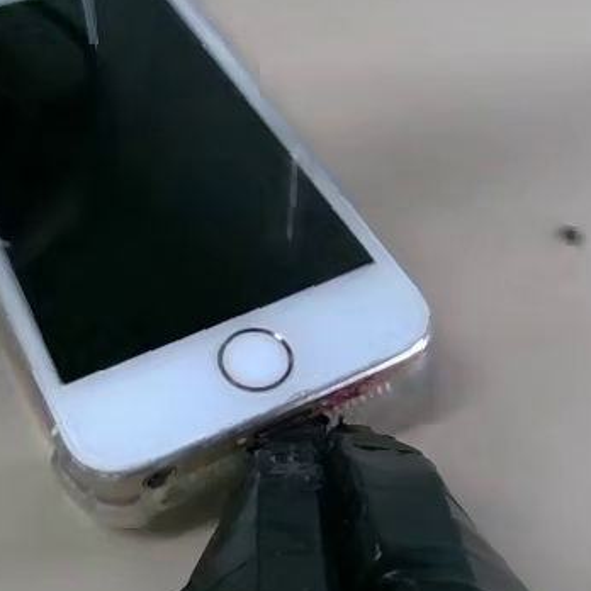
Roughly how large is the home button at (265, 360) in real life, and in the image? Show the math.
Physical size ≈ 1.0 cm
Opposite edges: (219, 360), (292, 360)
Size in the image = 292 - 219 = 73 px
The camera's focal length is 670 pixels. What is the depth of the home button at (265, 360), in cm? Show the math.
Depth = focal length · physical size / size in the image = 670 · 1.0 / 73 = 9.2 cm
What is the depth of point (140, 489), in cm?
9.0
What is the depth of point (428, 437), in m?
0.107
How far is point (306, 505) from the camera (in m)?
0.074
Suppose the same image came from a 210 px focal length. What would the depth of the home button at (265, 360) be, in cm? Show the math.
Depth = focal length · physical size / size in the image = 210 · 1.0 / 73 = 2.9 cm
